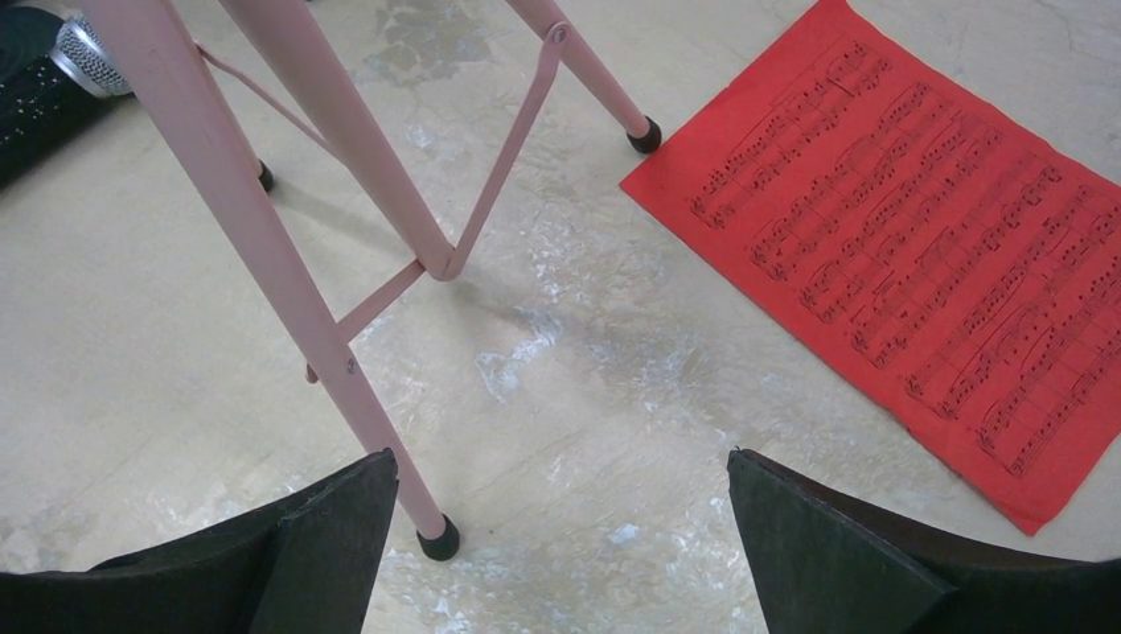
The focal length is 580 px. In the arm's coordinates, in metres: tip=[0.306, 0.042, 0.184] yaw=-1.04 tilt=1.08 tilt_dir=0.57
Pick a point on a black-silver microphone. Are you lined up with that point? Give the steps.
Black-silver microphone: pixel (56, 95)
Where the gripper would land if it went straight down: (585, 498)
Gap right in the image ≈ -0.343 m
Gap up in the image ≈ 0.253 m
Image right, in the arm's axes = (cos(yaw), sin(yaw)) = (cos(-1.04), sin(-1.04)) = (0.506, -0.862)
Image up, in the arm's axes = (-sin(yaw), cos(yaw)) = (0.862, 0.506)
Move = gap right · image right + gap up · image up = -0.343 · (0.506, -0.862) + 0.253 · (0.862, 0.506) = (0.045, 0.424) m
Goal = tip + move = (0.306, 0.042) + (0.045, 0.424) = (0.351, 0.466) m
Distance to move = √(0.045² + 0.424²) = 0.426 m
Lined up (within 0.02 m)? 0.426 ≥ 0.02, so no
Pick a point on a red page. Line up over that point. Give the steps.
Red page: pixel (892, 217)
Where the gripper would land if it went straight down: (585, 498)
Gap right in the image ≈ 0.190 m
Gap up in the image ≈ 0.162 m
Image right, in the arm's axes = (cos(yaw), sin(yaw)) = (cos(-1.04), sin(-1.04)) = (0.506, -0.862)
Image up, in the arm's axes = (-sin(yaw), cos(yaw)) = (0.862, 0.506)
Move = gap right · image right + gap up · image up = 0.190 · (0.506, -0.862) + 0.162 · (0.862, 0.506) = (0.236, -0.082) m
Goal = tip + move = (0.306, 0.042) + (0.236, -0.082) = (0.542, -0.040) m
Distance to move = √(0.236² + (-0.082)²) = 0.250 m
Already lined up (within 0.02 m)? 0.250 ≥ 0.02, so no
